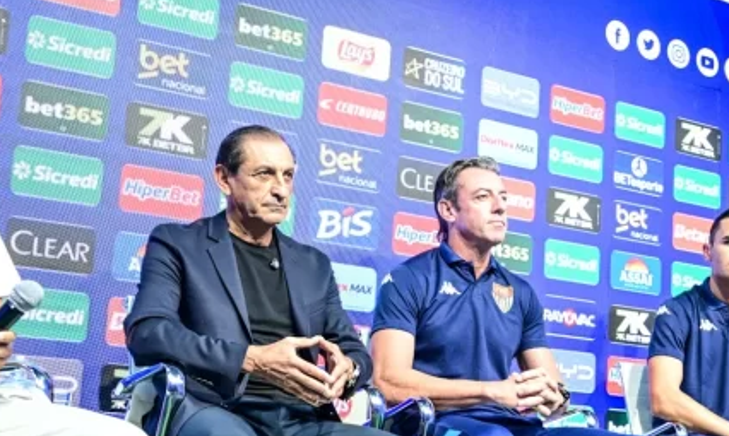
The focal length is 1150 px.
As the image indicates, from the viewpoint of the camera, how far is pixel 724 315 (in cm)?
368

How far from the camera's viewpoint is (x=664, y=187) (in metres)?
4.83

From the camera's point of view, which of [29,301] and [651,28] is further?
[651,28]

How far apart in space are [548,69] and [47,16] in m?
1.96

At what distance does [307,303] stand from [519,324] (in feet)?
2.50

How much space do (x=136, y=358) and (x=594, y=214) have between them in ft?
8.00

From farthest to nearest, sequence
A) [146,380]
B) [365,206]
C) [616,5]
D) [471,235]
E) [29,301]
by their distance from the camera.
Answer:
[616,5] > [365,206] > [471,235] > [146,380] > [29,301]

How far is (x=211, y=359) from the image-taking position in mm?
2545

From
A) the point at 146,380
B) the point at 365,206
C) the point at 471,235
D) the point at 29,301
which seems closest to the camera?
the point at 29,301

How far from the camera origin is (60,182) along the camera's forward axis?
3.63 meters

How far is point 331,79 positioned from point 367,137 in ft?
0.78

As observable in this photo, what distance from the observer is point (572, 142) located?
4.64m

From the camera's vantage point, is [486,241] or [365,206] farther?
[365,206]

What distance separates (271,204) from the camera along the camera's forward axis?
9.49 feet

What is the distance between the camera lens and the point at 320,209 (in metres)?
3.99

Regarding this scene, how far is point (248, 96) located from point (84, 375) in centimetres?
108

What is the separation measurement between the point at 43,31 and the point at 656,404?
2207mm

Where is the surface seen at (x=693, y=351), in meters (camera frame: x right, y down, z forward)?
(1.07, 0.43, 3.62)

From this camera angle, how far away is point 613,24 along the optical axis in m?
4.93

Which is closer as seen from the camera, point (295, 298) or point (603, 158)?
point (295, 298)

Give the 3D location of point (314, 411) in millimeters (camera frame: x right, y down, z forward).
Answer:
(-120, 468, 2788)

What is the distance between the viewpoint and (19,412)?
77.8 inches

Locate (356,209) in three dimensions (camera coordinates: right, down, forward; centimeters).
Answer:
(-2, -3, 407)
